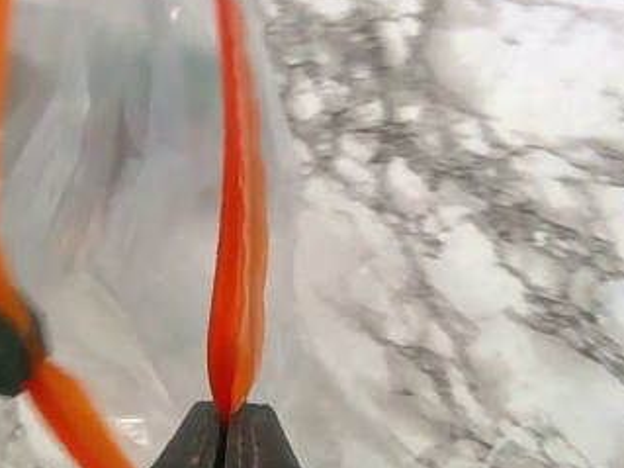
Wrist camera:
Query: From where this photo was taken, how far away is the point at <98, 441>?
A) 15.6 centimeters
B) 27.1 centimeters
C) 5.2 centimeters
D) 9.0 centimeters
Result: A
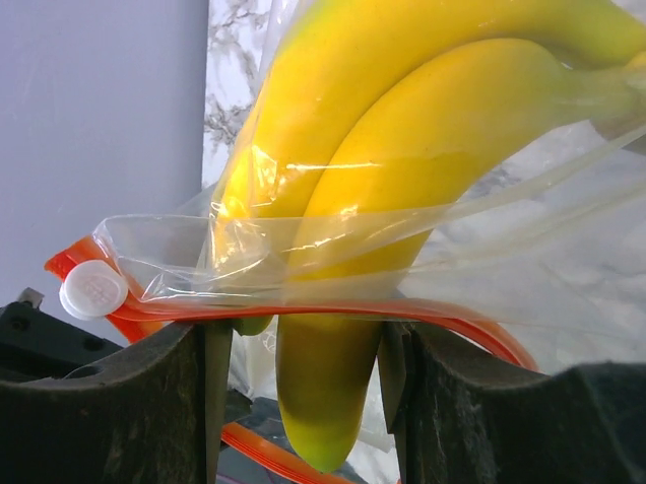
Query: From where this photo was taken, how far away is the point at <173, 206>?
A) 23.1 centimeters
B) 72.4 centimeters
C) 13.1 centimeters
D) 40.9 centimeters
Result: B
